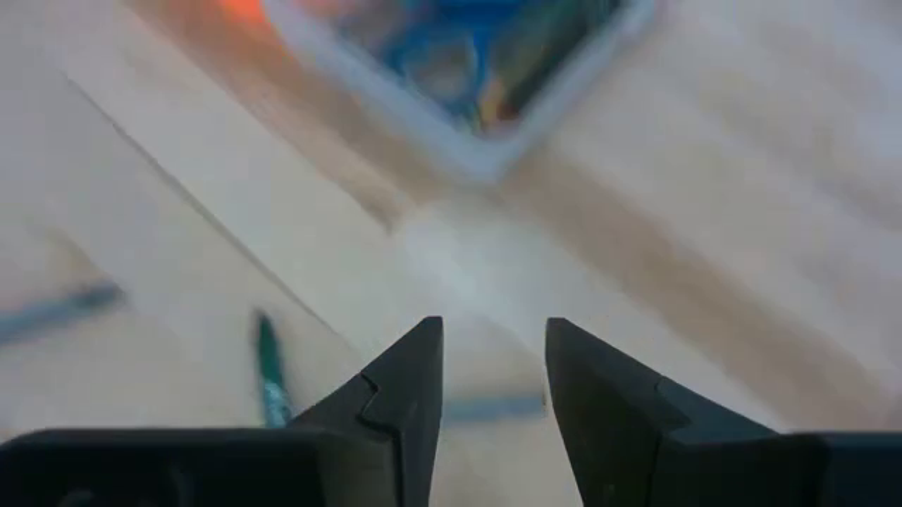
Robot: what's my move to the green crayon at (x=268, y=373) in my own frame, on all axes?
78mm to the left, 43mm down, 45mm forward

